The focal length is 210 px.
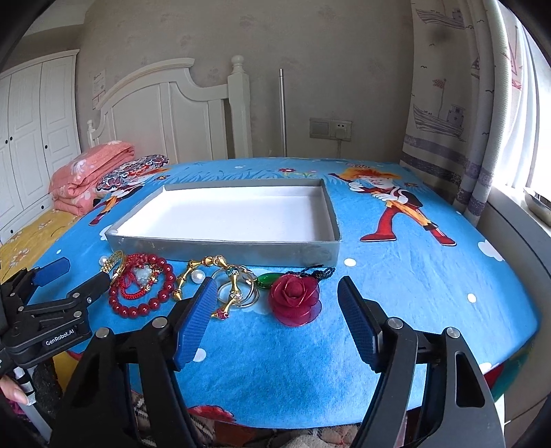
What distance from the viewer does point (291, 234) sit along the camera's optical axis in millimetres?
251

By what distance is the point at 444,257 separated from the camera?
199 mm

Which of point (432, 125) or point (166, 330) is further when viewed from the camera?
point (432, 125)

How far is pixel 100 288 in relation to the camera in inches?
5.39

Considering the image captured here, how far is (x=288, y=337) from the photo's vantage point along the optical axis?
0.467 ft

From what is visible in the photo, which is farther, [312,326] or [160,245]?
[160,245]

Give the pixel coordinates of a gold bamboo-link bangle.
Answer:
(203,269)

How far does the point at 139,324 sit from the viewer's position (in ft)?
0.476

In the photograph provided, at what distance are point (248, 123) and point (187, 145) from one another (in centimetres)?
36.2

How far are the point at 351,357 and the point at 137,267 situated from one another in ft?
0.717

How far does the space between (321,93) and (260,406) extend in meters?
0.926

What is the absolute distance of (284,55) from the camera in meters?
0.671

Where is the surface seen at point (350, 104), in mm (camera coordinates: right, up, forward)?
(294, 493, 715)

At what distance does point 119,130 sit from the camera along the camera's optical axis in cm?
103.9

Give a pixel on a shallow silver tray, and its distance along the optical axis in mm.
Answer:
(224, 246), 198 mm

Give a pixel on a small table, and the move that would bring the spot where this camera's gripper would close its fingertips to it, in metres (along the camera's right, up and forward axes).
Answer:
[430,276], offset (0.161, -0.014, 0.048)

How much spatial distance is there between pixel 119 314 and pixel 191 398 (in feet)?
0.371

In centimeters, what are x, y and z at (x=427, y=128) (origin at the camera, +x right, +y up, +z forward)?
(42.1, 27.9, 43.5)

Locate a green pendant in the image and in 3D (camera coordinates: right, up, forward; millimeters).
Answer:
(267, 280), at (-9, -47, 187)

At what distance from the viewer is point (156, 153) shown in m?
1.044

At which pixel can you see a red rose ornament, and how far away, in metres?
(296, 302), 0.149 metres

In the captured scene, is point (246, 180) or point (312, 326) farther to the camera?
point (246, 180)
